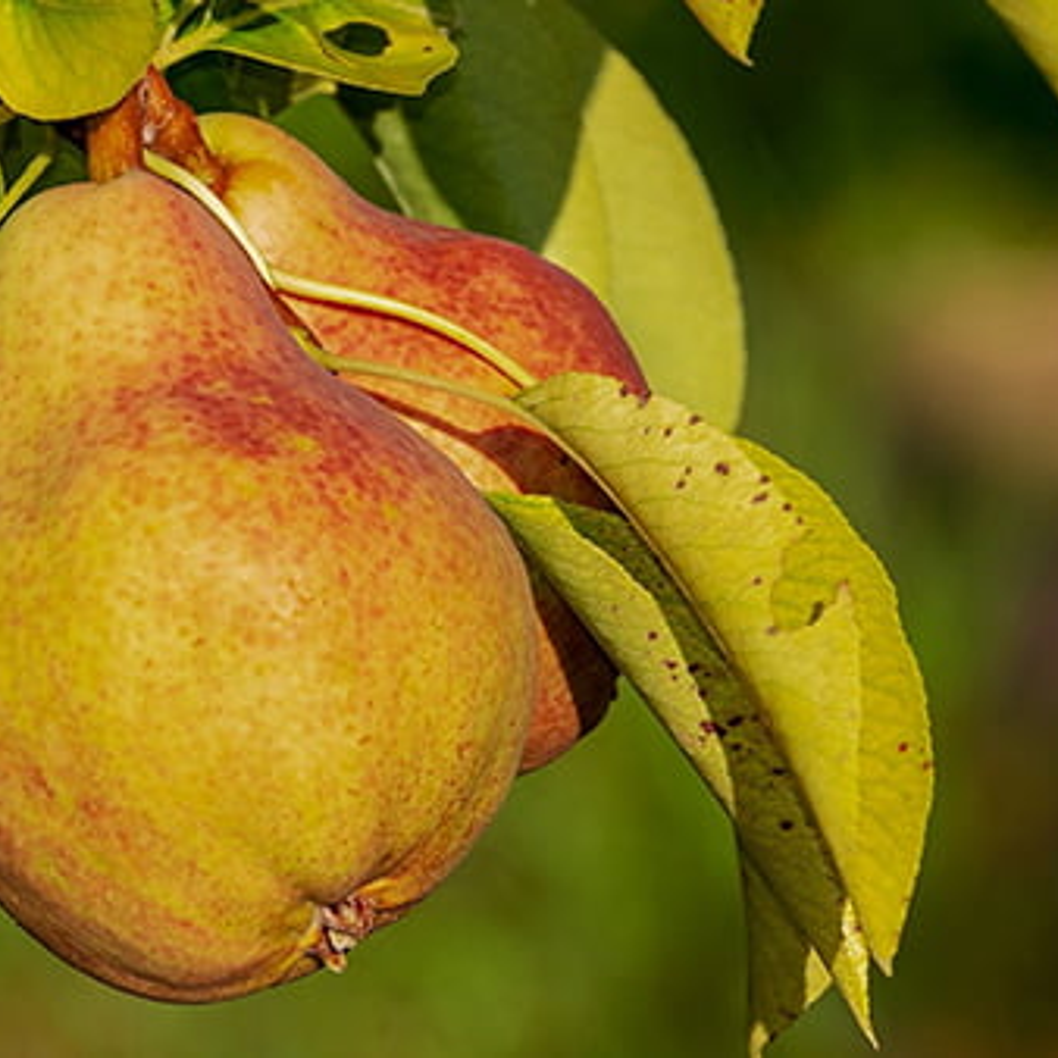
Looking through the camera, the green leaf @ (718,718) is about 50.7 cm away.
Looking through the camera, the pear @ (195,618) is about 46.5 cm away.
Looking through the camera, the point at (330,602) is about 46.9 cm away.
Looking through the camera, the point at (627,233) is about 65.2 cm away.
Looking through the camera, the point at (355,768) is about 46.9 cm away.
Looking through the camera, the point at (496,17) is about 61.7 cm away.
